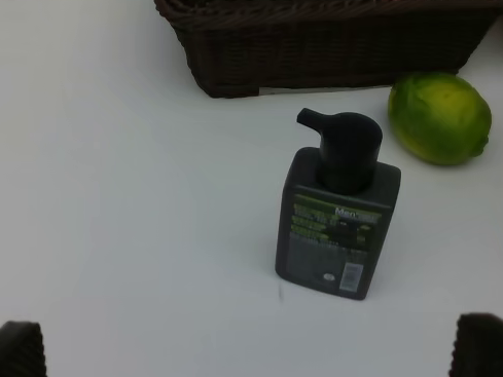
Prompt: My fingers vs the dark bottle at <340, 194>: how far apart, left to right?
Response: Probably 5.9 cm to the right.

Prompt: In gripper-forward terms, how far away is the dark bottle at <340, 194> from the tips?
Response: Close to 21.5 cm.

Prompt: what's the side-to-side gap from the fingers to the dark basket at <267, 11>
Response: Looks like 2.6 cm to the right.

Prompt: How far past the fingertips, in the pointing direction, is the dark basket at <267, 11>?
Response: 36.8 cm from the fingertips.

